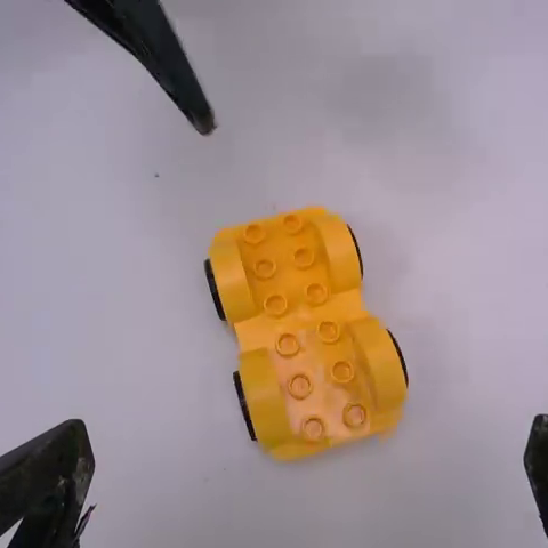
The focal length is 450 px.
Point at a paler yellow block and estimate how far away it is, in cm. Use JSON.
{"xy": [322, 376], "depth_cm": 16.6}
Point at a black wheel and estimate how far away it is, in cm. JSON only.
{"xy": [208, 265], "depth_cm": 18.0}
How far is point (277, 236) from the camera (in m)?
0.19
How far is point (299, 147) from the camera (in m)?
0.23
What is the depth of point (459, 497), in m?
0.17
